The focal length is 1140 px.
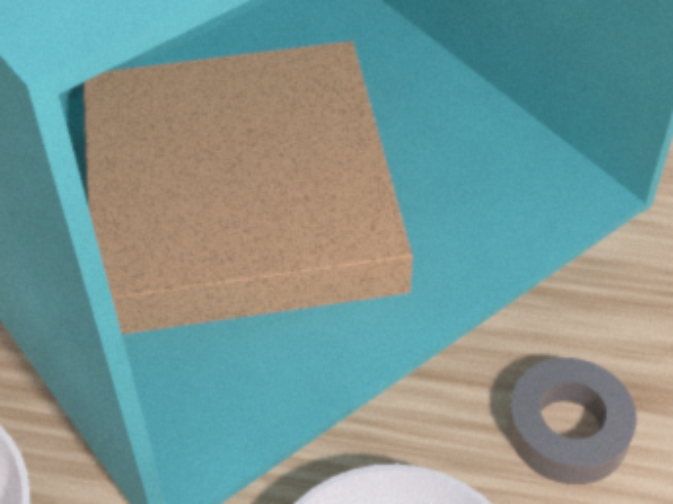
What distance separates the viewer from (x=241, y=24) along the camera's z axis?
762 millimetres

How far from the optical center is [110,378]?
427mm

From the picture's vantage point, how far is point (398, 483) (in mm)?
531

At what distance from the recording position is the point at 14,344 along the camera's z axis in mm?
611

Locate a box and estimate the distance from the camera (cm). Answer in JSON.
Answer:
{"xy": [241, 188], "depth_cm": 62.4}

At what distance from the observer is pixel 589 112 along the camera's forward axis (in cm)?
65.7

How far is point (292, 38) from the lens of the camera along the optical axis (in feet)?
2.468
